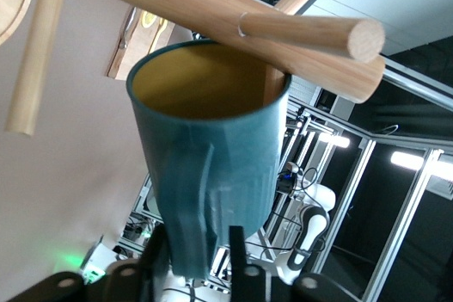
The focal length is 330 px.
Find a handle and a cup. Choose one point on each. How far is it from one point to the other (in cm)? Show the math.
Handle: pixel (29, 86), depth ≈ 12.8 cm
Cup: pixel (211, 135), depth ≈ 12.1 cm
Offset in the image plane ≈ 7.3 cm
Depth offset = 12.8 - 12.1 = 0.7 cm
Total distance = √(offset in the image plane² + depth offset²) = √(7.3² + 0.7²) = 7.3 cm
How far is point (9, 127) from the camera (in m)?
0.124
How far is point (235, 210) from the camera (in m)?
0.146
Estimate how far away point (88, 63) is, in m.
0.553
